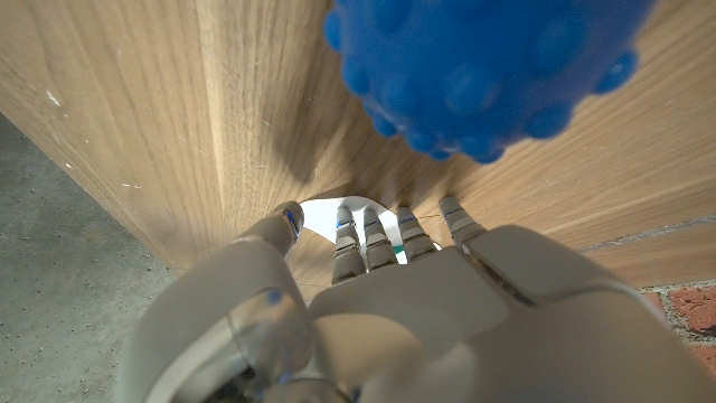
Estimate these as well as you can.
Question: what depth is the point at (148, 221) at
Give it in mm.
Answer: ~268 mm

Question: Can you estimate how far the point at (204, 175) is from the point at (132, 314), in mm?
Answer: ~739 mm

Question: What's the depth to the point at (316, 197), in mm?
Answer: ~195 mm

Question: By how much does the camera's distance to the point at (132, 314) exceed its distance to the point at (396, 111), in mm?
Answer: ~619 mm

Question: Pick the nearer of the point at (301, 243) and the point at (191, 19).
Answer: the point at (191, 19)

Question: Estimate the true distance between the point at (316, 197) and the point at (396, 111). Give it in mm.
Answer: ~152 mm

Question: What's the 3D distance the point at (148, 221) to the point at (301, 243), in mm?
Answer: ~163 mm

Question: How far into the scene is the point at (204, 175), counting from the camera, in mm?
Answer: ~181 mm

